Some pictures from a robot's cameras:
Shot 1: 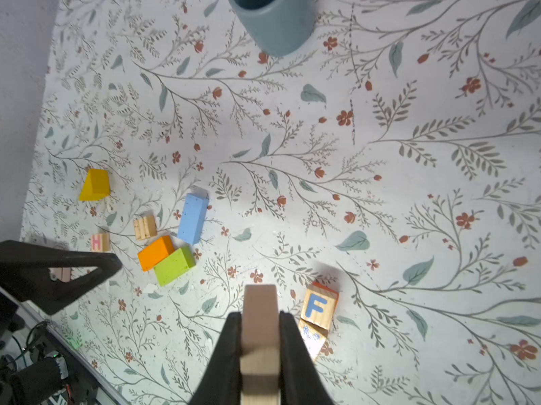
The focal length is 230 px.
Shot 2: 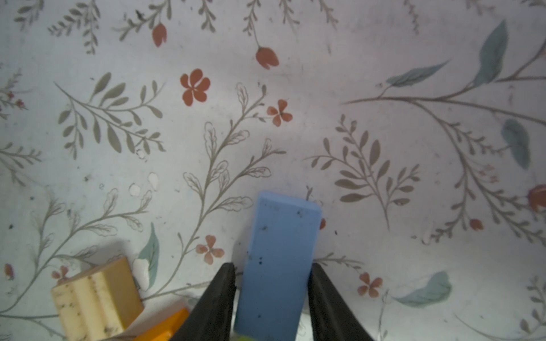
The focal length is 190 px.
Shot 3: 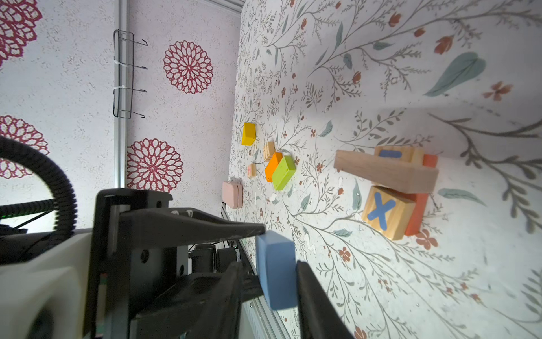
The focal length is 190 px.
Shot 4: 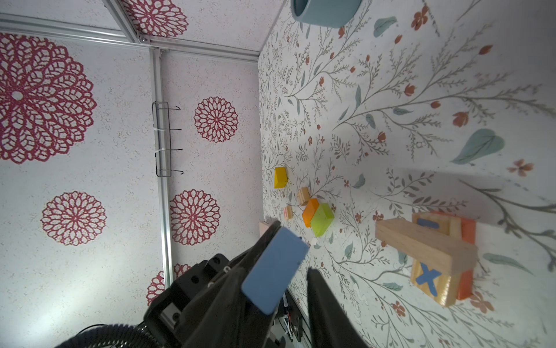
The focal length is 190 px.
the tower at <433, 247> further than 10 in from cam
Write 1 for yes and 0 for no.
0
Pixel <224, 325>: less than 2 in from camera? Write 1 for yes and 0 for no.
0
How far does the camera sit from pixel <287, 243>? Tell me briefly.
3.6 in or so.
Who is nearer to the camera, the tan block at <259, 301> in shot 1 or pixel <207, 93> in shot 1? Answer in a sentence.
I'd say the tan block at <259, 301> in shot 1.
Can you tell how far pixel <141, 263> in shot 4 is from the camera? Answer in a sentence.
The depth is 28.3 in.
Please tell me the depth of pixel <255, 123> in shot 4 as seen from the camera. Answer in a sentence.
It's about 32.8 in away.
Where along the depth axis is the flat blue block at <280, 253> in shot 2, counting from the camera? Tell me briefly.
Looks like 3.3 in.
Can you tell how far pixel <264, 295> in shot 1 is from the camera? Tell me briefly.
About 3.6 in from the camera.
